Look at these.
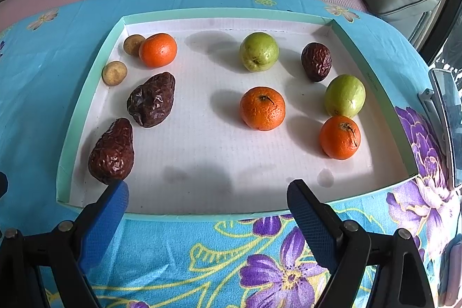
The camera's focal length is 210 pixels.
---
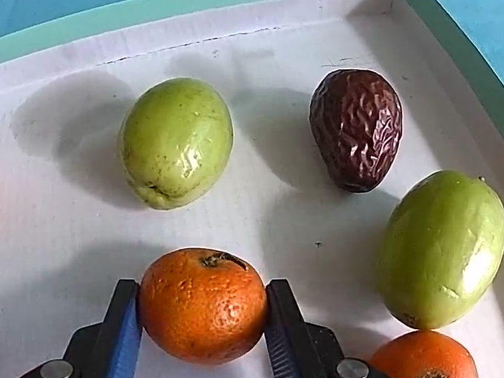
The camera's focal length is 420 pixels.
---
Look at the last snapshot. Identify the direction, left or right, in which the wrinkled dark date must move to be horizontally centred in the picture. left
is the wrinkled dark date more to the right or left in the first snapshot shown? left
